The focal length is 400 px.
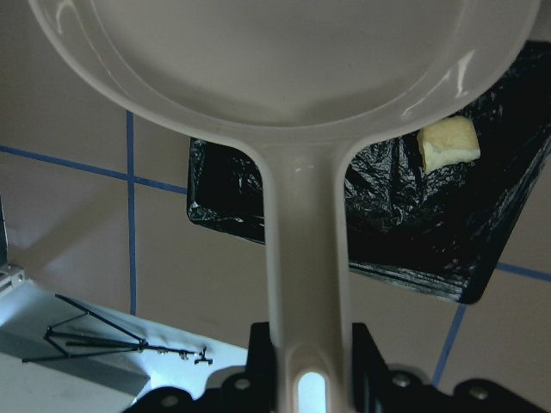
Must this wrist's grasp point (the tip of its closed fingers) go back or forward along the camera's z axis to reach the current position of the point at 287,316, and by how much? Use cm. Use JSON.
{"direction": "back", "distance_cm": 1.9}

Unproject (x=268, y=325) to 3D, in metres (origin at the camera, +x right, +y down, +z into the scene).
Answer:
(-0.004, 0.045, 0.153)

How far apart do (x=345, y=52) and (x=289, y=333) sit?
145 mm

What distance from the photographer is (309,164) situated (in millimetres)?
153

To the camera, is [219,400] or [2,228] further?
[2,228]

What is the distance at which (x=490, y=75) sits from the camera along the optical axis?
6.73 inches

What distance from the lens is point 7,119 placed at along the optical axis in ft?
1.897

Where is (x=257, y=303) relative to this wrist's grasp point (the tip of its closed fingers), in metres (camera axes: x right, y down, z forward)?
(-0.042, 0.082, 0.426)

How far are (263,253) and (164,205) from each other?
15.7cm

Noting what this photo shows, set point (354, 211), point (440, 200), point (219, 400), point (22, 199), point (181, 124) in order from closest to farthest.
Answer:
point (219, 400)
point (181, 124)
point (440, 200)
point (354, 211)
point (22, 199)

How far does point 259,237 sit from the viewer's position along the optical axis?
0.444 meters

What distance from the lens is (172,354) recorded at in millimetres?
1704

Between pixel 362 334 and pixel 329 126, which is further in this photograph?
pixel 329 126

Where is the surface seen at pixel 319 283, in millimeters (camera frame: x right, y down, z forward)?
(15, 27, 144)

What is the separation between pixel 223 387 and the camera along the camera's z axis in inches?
4.40

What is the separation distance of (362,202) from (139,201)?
32.4cm

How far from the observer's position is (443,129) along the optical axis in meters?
0.369

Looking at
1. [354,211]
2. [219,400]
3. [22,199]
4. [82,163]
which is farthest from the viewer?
[22,199]

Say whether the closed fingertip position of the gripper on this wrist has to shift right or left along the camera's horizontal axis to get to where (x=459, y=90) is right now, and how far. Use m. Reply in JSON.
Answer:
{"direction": "right", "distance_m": 0.068}

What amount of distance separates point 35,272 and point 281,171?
678 millimetres

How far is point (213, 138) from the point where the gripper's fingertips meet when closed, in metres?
0.096

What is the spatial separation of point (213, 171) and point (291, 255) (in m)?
0.317

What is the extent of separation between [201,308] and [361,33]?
0.504 m

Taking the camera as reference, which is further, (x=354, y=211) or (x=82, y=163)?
(x=82, y=163)

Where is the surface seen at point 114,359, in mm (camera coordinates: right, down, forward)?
(-738, 686, 1808)

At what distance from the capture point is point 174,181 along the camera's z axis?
548mm

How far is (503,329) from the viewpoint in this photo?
0.507m
